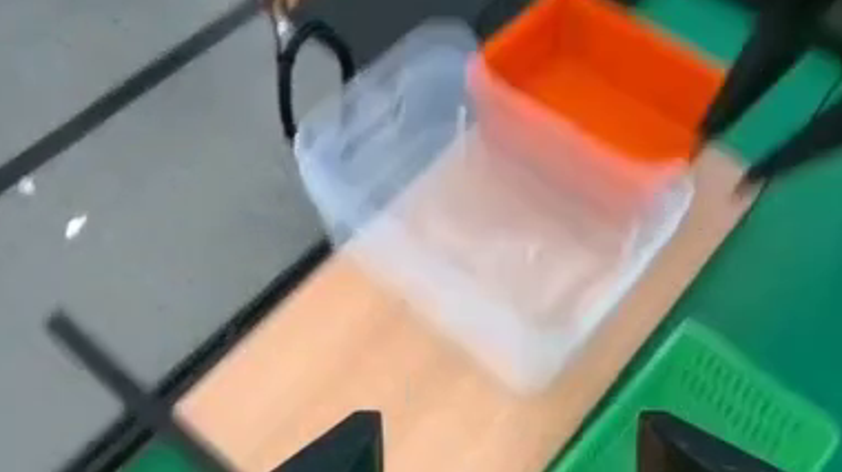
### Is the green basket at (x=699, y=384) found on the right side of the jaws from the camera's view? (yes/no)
Yes

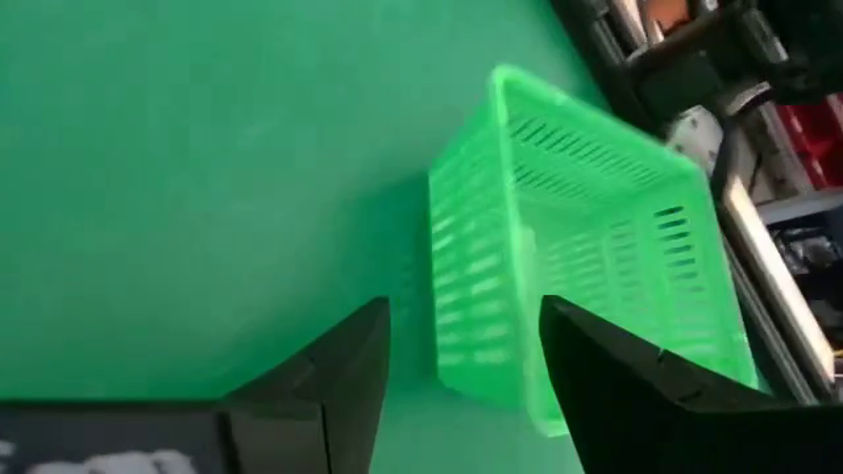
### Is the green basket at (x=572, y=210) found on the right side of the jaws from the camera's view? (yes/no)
Yes

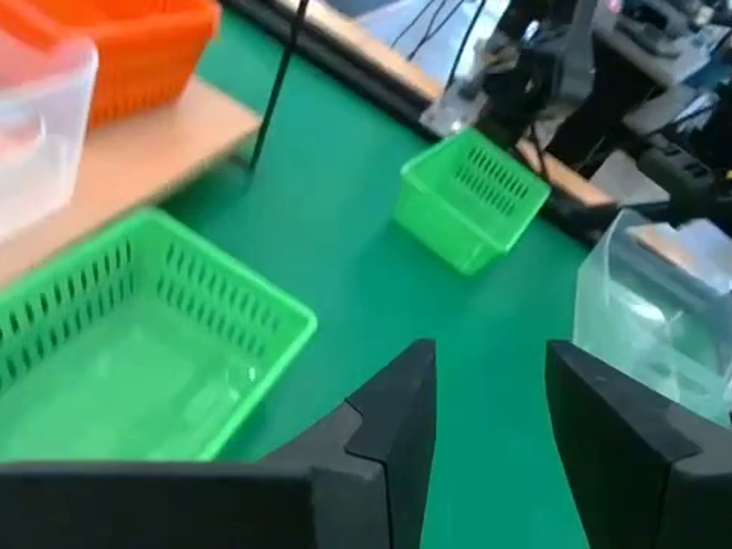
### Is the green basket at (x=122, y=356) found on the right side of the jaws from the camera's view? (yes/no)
No

